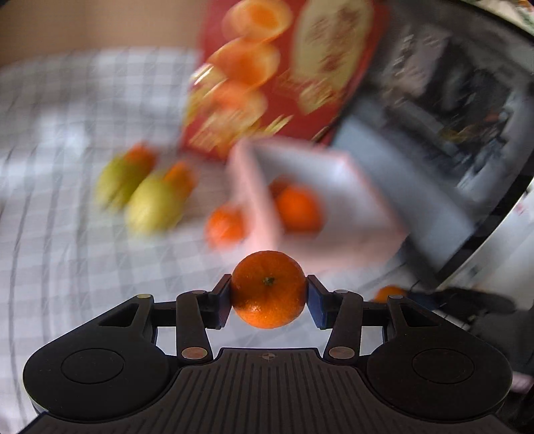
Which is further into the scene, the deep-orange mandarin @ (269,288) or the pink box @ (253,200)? the pink box
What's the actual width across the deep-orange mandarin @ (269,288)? ~3.9 cm
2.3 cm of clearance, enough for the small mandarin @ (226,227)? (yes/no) no
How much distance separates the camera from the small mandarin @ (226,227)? ~26.7 cm
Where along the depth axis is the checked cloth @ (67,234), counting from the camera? ~22.3 cm
